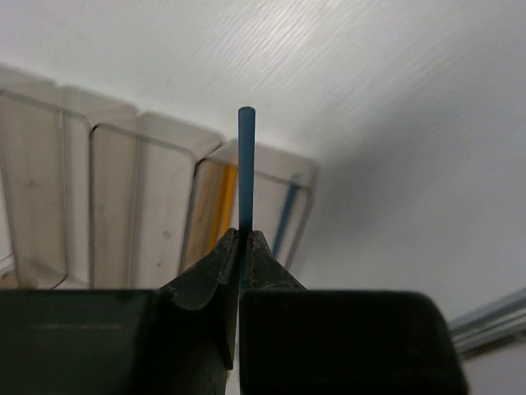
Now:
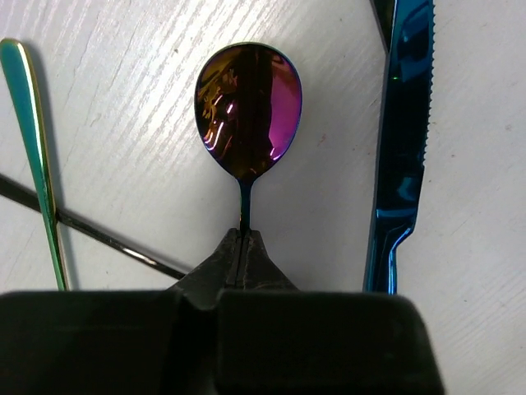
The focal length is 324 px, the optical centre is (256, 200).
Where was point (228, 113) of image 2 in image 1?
out of view
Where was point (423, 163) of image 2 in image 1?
out of view
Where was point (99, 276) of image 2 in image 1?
out of view
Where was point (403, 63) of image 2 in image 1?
out of view
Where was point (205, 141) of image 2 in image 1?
out of view
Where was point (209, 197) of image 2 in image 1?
out of view
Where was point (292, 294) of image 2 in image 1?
on the gripper
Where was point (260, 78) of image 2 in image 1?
out of view
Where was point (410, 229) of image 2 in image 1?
out of view
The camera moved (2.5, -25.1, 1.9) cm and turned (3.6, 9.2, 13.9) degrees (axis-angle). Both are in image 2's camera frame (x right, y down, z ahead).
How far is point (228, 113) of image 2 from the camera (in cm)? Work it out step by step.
In image 1: out of view, so can't triangulate
Depth ≈ 12.0 cm
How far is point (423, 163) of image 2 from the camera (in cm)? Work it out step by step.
In image 1: out of view, so can't triangulate
Depth ≈ 13.9 cm
